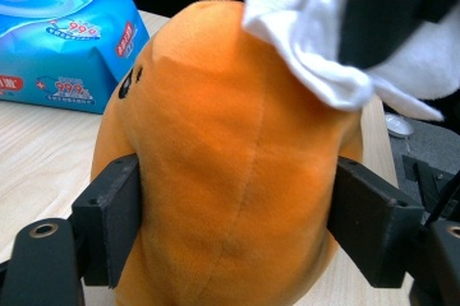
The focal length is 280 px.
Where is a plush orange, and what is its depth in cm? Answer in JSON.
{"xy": [238, 139], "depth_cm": 6.9}
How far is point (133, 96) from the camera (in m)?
0.08
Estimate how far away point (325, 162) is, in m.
0.07
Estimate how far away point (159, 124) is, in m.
0.07
